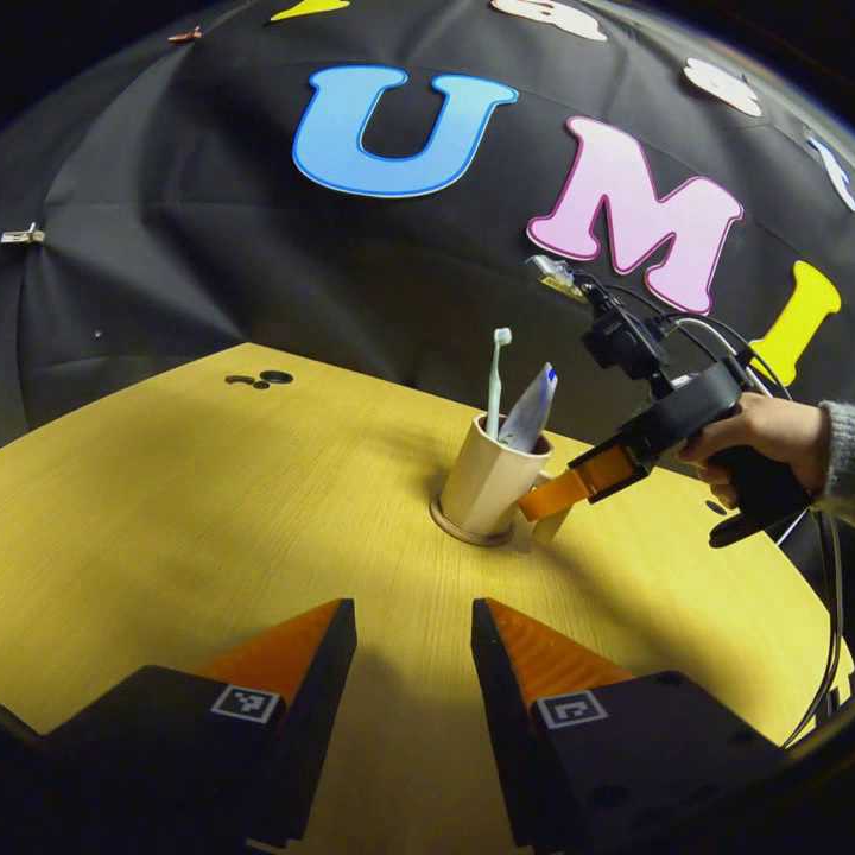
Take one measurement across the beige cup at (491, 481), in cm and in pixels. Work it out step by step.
Real size ≈ 7.1 cm
Edge pixels: (454, 463), (521, 497)
Size in the image = sqrt((521 - 454)^2 + (497 - 463)^2) = 75 px
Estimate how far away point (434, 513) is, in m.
0.37
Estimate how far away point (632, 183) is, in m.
0.40
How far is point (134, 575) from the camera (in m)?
0.18
